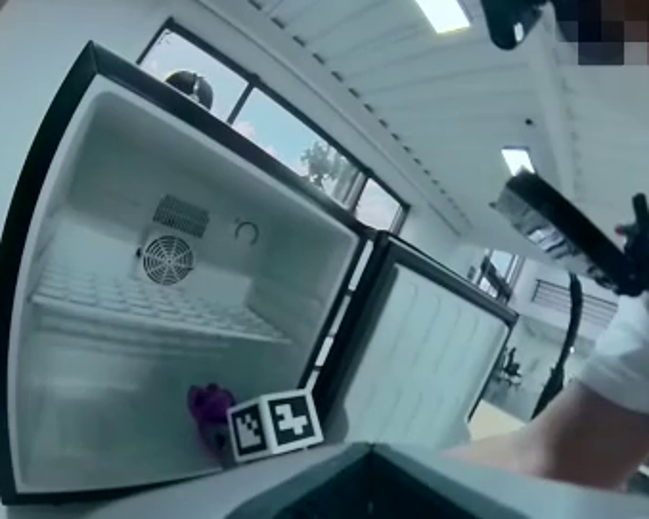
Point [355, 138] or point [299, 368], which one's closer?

point [299, 368]

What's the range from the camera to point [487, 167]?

2.73 m

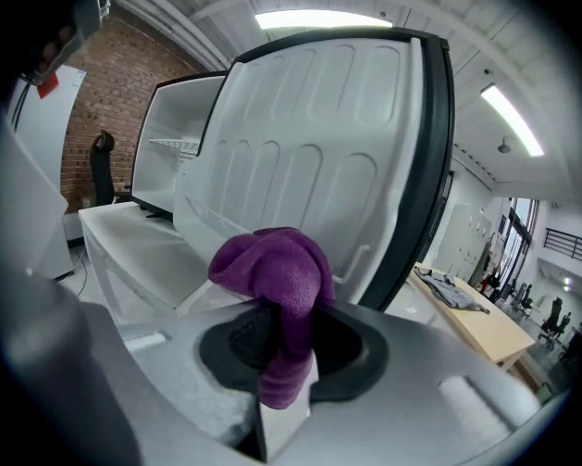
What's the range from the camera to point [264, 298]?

0.09 m

